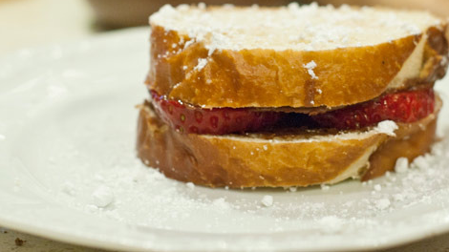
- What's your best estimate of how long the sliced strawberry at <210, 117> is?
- roughly 39 millimeters
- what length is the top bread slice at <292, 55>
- roughly 97 millimeters
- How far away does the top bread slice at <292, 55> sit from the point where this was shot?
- roughly 353 millimeters
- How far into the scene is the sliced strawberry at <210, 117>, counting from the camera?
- roughly 357 millimeters
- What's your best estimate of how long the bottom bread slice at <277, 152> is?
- roughly 94 millimeters
